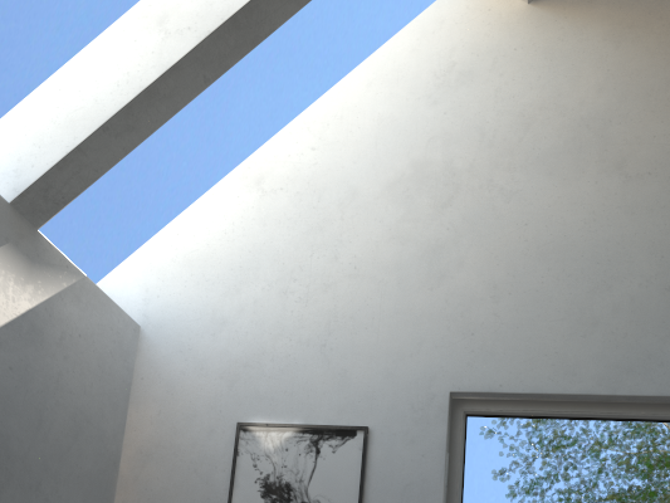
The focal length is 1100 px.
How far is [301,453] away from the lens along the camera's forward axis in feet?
12.2

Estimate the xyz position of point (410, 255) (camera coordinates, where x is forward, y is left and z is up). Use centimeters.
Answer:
(397, -27, -2)

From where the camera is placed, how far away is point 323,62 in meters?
12.3

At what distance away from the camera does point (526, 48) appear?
4.22 meters

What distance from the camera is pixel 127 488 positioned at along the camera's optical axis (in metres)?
3.83

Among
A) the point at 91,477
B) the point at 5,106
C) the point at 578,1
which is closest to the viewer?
the point at 91,477

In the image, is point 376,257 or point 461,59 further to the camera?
point 461,59

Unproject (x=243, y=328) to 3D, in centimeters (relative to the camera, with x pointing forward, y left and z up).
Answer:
(400, 33, -28)

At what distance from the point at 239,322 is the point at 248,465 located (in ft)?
1.79

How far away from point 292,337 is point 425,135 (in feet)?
2.97

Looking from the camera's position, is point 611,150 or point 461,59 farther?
point 461,59

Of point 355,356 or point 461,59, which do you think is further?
point 461,59

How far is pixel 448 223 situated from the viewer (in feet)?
13.1

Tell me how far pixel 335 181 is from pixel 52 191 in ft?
3.98

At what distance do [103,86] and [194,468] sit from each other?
1.36 metres

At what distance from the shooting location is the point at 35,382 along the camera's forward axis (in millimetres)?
3322

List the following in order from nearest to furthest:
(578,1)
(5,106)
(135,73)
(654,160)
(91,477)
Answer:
(135,73)
(91,477)
(654,160)
(578,1)
(5,106)

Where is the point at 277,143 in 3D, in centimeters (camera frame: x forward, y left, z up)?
(430, 22, 41)

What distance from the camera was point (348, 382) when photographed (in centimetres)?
381

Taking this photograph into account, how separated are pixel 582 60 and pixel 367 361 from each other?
4.40 feet

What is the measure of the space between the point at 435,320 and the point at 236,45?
1.15m

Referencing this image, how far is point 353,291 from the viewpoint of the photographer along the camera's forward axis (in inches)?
156

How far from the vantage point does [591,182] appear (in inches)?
154
